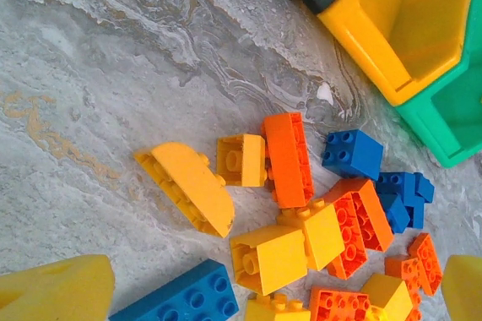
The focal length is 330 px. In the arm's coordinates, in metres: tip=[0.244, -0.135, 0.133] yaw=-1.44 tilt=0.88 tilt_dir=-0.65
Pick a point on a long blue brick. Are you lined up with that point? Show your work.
Long blue brick: at (171, 312)
Going straight down, the gripper lands at: (138, 233)
Error right in the image ≈ 0.014 m
Error up in the image ≈ -0.040 m
Image right, in the arm's axes = (cos(yaw), sin(yaw)) = (cos(-1.44), sin(-1.44)) = (0.130, -0.991)
Image up, in the arm's axes = (-sin(yaw), cos(yaw)) = (0.991, 0.130)
Move = error right × image right + error up × image up = 0.014 × (0.130, -0.991) + (-0.040) × (0.991, 0.130) = (-0.038, -0.019) m
New position = tip + move = (0.244, -0.135) + (-0.038, -0.019) = (0.206, -0.154) m
Distance to move = √((-0.038)² + (-0.019)²) = 0.042 m
Lined up (within 0.02 m)? 0.042 ≥ 0.02, so no
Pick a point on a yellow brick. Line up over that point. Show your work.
Yellow brick: at (186, 187)
Going straight down, the gripper lands at: (138, 233)
Error right in the image ≈ 0.013 m
Error up in the image ≈ 0.025 m
Image right, in the arm's axes = (cos(yaw), sin(yaw)) = (cos(-1.44), sin(-1.44)) = (0.130, -0.991)
Image up, in the arm's axes = (-sin(yaw), cos(yaw)) = (0.991, 0.130)
Move = error right × image right + error up × image up = 0.013 × (0.130, -0.991) + 0.025 × (0.991, 0.130) = (0.026, -0.010) m
New position = tip + move = (0.244, -0.135) + (0.026, -0.010) = (0.270, -0.145) m
Distance to move = √(0.026² + (-0.010)²) = 0.028 m
Lined up before moving (within 0.02 m)? 0.028 ≥ 0.02, so no
